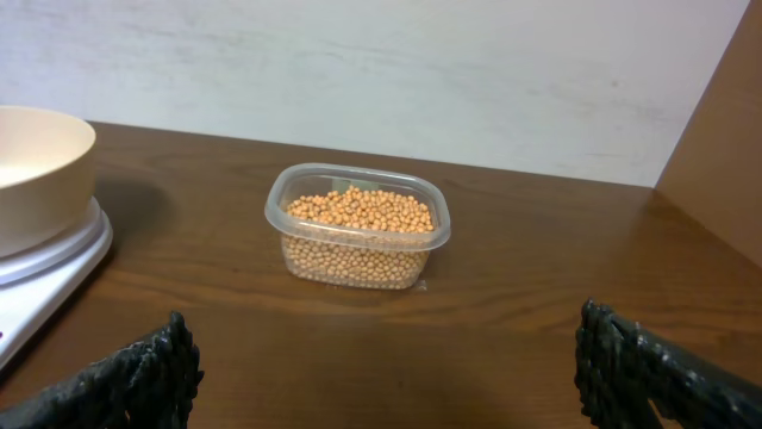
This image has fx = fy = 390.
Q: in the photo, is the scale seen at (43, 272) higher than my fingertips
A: Yes.
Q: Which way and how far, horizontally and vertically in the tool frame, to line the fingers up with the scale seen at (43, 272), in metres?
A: Shift 0.248 metres left and 0.086 metres down.
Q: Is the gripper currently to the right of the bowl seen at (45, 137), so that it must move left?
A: yes
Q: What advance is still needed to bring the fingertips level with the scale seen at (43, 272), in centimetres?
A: 16.5 centimetres.
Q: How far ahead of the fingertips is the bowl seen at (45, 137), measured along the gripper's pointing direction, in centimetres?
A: Looks like 25.7 centimetres.
